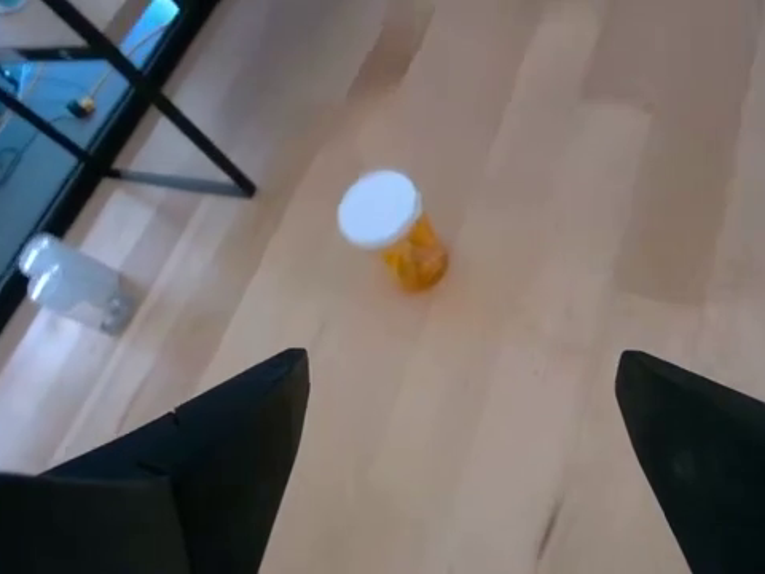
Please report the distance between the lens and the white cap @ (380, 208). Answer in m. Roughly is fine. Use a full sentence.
The camera is separated from the white cap @ (380, 208) by 0.27 m.
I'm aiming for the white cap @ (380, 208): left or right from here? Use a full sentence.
To center on the white cap @ (380, 208), the arm must translate left.
